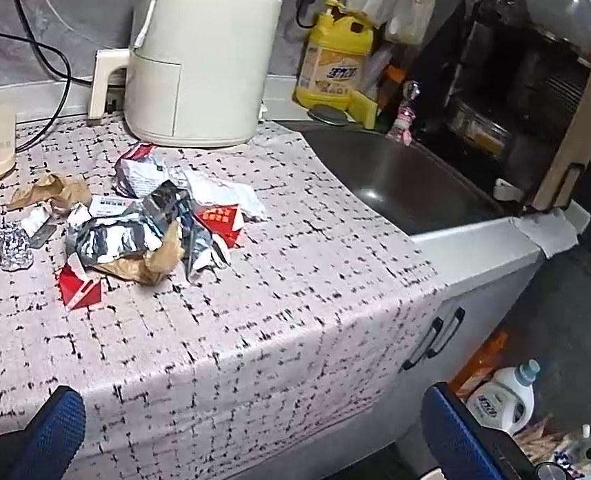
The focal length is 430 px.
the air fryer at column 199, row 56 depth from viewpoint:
52.2 centimetres
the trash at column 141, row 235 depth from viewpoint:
37.8 centimetres
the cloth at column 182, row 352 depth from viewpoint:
33.4 centimetres
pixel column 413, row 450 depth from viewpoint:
118.2 centimetres
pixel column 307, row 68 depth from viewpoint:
85.2 centimetres
